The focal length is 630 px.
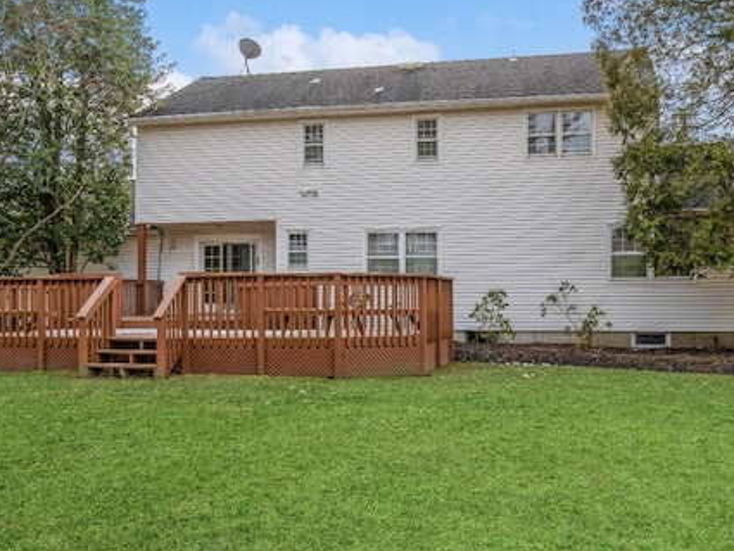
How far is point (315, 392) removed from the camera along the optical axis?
6.93m

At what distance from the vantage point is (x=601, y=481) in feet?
14.1

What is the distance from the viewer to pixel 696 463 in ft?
15.1

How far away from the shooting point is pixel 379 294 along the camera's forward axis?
331 inches

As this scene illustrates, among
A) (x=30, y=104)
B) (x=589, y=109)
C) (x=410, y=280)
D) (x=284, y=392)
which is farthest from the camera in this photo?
(x=30, y=104)

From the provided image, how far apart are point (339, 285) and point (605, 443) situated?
4.13 meters

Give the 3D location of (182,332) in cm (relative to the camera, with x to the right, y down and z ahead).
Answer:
(-246, 77, 863)

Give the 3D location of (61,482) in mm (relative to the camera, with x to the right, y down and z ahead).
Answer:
(-2074, 1416, 4400)

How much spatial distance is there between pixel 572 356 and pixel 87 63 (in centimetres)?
1391

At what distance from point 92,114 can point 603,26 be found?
1235 cm

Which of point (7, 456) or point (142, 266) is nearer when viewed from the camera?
point (7, 456)

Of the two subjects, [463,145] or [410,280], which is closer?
[410,280]

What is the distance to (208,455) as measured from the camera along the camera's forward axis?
4.85m

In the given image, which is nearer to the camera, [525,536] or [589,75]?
[525,536]

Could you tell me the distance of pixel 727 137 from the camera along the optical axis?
36.6 feet

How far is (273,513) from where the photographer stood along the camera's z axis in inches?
153

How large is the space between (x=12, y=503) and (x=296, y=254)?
1090 cm

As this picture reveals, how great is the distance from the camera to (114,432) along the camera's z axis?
17.9 feet

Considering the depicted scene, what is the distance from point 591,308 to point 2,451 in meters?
11.2

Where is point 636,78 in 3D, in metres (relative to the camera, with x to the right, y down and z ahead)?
(5.23, -3.81, 12.16)

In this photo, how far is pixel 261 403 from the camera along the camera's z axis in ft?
21.0

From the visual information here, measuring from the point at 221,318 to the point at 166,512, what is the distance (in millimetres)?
4867

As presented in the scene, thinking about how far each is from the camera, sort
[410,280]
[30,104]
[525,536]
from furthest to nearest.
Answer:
1. [30,104]
2. [410,280]
3. [525,536]
